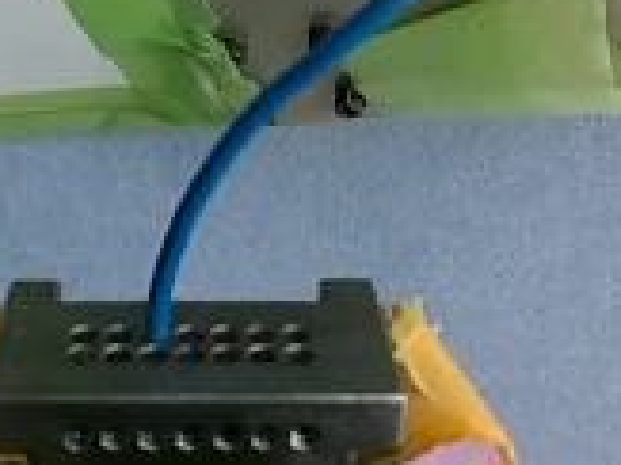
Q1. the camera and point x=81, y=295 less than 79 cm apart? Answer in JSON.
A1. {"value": true}

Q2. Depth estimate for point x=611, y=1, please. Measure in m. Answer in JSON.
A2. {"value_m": 0.332}

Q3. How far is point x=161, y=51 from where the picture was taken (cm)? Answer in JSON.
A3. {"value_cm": 36.5}

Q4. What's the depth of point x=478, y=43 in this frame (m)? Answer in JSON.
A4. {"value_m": 0.338}

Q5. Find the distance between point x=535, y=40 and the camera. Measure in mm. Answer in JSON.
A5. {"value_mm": 329}

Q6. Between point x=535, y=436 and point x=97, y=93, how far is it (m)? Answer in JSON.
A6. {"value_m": 0.294}

